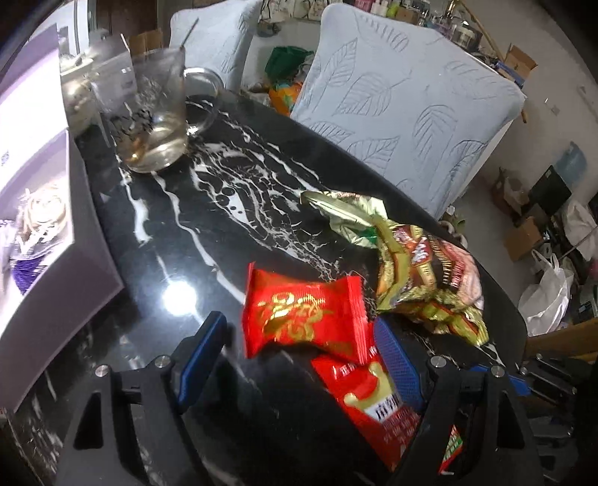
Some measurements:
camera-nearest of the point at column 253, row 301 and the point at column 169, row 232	The point at column 253, row 301
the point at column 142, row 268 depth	5 inches
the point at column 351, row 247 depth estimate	7 inches
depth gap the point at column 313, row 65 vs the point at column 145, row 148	9 inches
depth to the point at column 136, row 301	5 inches
